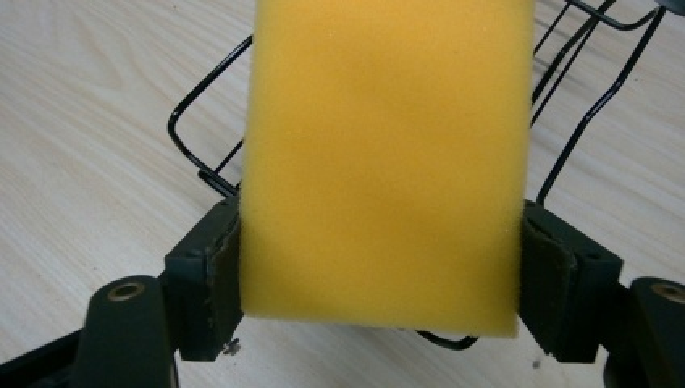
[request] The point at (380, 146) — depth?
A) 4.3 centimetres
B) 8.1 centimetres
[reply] B
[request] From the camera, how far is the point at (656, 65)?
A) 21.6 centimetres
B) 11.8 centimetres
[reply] A
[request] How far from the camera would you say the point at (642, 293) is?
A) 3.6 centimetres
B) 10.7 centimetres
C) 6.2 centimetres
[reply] C
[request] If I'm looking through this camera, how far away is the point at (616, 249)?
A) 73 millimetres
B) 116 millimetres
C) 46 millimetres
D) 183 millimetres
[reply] D
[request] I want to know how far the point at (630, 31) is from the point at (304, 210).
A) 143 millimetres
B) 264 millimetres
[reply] B
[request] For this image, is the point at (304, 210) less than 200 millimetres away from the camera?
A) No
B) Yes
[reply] B
